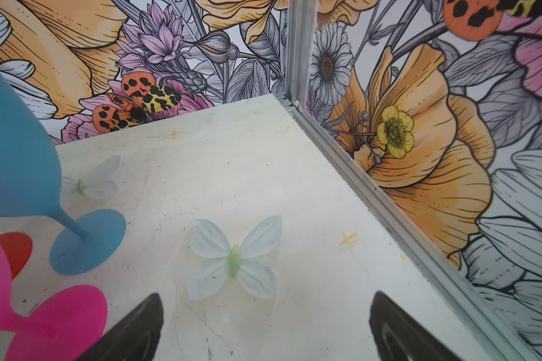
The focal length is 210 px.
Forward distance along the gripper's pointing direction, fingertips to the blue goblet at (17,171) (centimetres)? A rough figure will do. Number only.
7
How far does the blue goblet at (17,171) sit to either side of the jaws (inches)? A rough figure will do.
left 7
